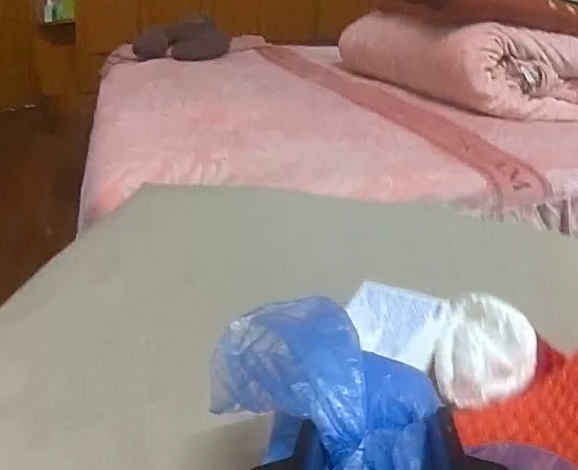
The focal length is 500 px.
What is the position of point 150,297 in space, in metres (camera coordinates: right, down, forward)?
(-0.097, 0.041, 0.339)

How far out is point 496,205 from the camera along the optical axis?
0.75m

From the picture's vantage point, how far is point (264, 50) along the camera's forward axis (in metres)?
1.89

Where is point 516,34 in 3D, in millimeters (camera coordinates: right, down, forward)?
(506, -485, 1020)

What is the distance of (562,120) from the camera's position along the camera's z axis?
1.11 m

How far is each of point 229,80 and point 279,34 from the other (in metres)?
2.02

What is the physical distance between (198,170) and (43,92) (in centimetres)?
285.7

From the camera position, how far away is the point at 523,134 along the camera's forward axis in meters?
0.98

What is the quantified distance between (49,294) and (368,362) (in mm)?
286

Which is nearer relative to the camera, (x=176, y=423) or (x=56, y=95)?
(x=176, y=423)

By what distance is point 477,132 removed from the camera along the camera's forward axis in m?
0.95

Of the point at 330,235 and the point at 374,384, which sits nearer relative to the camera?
the point at 374,384

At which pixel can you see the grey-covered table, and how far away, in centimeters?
(49, 391), 25.7 centimeters

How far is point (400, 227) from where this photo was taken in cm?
43.2

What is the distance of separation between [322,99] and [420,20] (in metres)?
0.33

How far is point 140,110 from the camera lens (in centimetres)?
99.0

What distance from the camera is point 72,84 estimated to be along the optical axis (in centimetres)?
295.1

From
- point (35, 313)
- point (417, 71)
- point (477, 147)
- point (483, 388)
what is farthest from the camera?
point (417, 71)

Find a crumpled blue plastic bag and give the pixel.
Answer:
[361,457]
